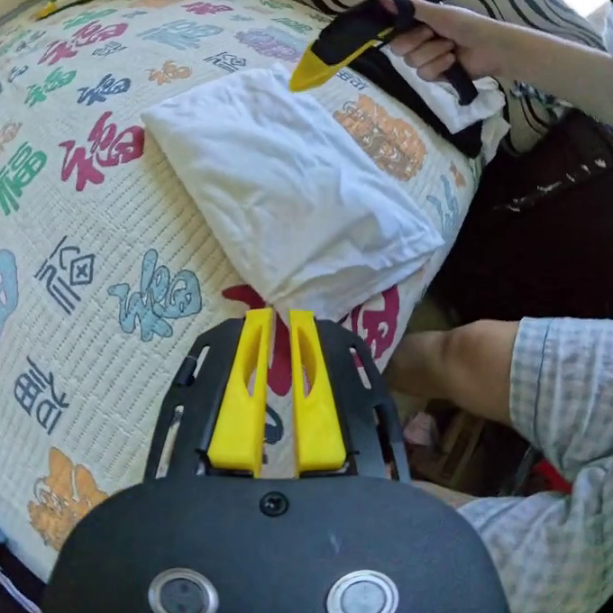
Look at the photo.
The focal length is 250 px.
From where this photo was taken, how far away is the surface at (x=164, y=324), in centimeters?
19.3 cm
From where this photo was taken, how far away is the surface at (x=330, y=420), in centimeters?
7.1 cm
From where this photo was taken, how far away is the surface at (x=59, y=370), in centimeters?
15.1 cm
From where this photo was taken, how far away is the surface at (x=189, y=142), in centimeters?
19.6 cm
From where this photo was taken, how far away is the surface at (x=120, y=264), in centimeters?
18.5 cm
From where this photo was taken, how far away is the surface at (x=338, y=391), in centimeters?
8.0 cm
